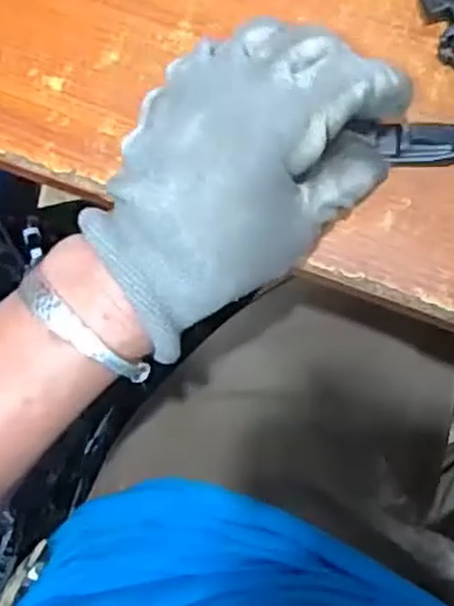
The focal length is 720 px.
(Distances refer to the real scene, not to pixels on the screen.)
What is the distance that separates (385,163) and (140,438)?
233 millimetres

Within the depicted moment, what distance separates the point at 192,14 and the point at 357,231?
0.135 meters

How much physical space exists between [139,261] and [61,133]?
10.8 cm

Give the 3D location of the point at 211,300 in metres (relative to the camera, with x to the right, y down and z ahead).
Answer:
(-0.005, -0.002, 0.283)

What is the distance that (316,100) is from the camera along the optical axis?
26.2 cm

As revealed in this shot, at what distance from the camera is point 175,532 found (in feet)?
1.292

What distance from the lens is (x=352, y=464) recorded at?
0.405m

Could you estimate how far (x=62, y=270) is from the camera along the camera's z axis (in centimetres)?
28.7

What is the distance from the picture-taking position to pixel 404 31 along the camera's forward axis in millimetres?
339

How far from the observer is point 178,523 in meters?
0.396

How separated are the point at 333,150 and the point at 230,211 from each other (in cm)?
6.7

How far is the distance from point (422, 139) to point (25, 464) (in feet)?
0.707

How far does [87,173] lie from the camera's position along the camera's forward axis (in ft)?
1.136

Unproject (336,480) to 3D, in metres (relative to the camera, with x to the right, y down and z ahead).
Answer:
(0.061, 0.098, 0.402)

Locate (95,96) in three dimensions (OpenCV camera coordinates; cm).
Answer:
(-6.1, -9.8, 34.9)

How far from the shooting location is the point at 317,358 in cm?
40.9

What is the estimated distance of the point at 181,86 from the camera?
0.942 feet
